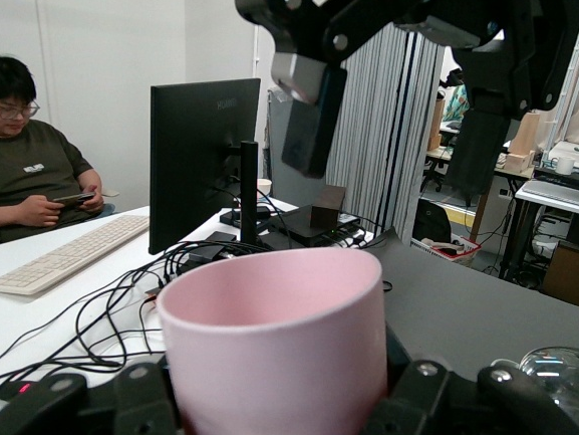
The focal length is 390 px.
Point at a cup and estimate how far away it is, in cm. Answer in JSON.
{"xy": [276, 338], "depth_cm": 8.8}
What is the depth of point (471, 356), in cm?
77.2
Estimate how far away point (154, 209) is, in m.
0.717
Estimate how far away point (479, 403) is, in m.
0.104
